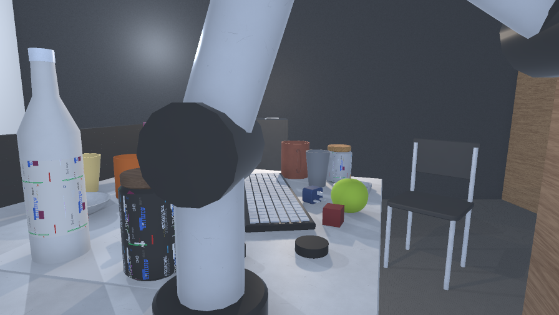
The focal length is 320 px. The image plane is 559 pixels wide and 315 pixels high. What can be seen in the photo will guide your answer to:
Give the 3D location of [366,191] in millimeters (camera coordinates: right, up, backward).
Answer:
(184, -72, -684)

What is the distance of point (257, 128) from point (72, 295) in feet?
1.005

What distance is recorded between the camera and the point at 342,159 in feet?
3.092

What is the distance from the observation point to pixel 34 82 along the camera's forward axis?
0.446 meters

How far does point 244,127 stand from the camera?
297mm

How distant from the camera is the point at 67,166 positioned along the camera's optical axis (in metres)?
0.460

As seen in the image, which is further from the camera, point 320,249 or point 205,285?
point 320,249

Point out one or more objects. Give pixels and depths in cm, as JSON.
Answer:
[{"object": "block", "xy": [333, 215], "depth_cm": 62.0}, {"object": "cap", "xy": [311, 246], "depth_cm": 50.1}, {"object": "jar", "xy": [145, 229], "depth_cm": 40.6}]

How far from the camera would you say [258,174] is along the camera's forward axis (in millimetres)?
992

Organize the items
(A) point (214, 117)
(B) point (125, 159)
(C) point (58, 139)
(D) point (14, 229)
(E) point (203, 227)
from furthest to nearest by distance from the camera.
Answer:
1. (B) point (125, 159)
2. (D) point (14, 229)
3. (C) point (58, 139)
4. (E) point (203, 227)
5. (A) point (214, 117)

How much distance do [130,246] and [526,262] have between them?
9.104ft

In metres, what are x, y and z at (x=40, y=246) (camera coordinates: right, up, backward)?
(-0.340, -0.126, -0.461)

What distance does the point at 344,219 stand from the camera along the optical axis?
66.3cm

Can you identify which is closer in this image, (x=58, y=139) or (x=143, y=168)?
(x=143, y=168)

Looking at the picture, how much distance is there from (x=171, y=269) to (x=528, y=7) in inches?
18.39

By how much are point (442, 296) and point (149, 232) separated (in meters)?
1.964

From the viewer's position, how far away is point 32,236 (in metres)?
0.462

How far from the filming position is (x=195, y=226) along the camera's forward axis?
0.982ft
